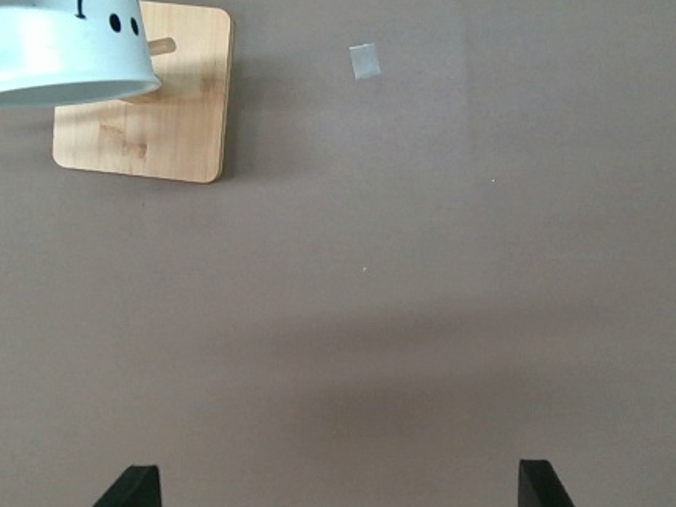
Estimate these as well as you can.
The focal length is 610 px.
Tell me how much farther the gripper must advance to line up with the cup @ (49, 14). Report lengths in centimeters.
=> 14
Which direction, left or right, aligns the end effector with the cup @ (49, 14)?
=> left
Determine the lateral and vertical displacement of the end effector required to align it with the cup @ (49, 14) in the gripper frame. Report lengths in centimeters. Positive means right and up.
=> (-15, 16)
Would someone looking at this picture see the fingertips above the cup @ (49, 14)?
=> no
